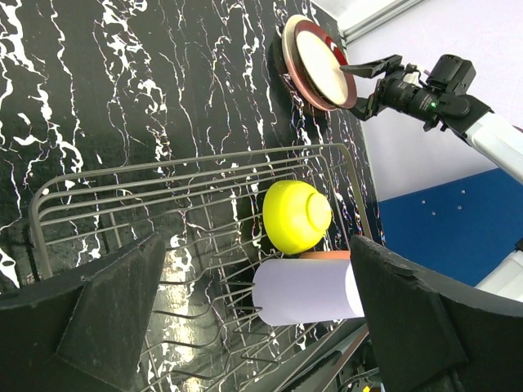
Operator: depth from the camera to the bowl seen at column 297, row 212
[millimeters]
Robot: About 425 millimeters.
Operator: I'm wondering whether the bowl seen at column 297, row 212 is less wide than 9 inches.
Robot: Yes.
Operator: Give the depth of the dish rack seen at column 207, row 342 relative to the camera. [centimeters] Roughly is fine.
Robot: About 37 centimeters.
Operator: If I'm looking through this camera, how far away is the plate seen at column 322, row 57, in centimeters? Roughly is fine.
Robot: About 70 centimeters.
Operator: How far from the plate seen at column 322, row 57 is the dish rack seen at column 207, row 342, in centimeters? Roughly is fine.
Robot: About 62 centimeters.
